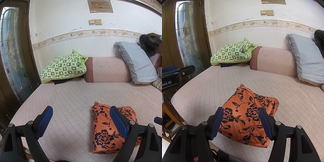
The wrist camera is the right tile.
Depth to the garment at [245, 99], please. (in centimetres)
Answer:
Maybe 32.7 cm.
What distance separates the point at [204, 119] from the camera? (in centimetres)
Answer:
Looks like 30.8 cm.
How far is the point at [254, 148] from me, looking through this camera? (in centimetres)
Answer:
Roughly 18.6 cm from the viewpoint.
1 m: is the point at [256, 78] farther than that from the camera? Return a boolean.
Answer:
false
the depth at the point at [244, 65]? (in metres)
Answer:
It's roughly 0.852 m from the lens.
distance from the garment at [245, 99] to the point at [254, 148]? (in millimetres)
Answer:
Just about 208 mm.
